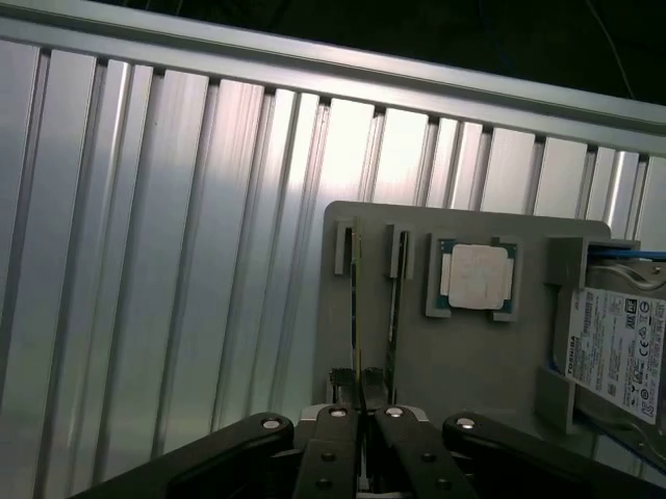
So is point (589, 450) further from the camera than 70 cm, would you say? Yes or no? No.
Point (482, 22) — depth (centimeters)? 111.3
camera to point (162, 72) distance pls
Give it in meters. 0.293
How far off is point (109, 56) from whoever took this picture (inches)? 11.4
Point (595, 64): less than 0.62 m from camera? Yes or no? No.
